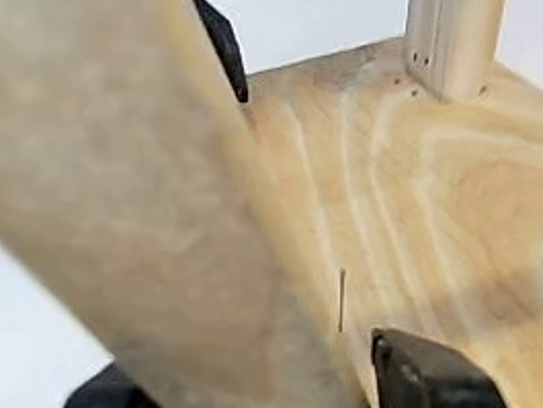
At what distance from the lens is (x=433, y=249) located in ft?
0.560

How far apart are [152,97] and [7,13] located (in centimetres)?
1.2

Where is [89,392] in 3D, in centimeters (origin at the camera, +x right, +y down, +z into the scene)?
(-2.1, 2.2, 7.1)

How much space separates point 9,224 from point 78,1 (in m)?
0.020

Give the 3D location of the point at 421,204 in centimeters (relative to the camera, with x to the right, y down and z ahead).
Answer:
(4.7, 0.0, 19.4)

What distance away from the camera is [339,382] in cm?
7.3

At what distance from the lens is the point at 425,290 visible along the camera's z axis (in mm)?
155

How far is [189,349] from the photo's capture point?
0.065m

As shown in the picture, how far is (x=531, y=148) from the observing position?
0.210 metres

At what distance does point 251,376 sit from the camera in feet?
0.228

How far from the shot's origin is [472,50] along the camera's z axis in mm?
237

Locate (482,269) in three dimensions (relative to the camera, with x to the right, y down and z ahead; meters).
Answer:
(0.055, 0.017, 0.159)

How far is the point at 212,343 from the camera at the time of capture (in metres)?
0.066

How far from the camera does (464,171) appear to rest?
20.7 cm
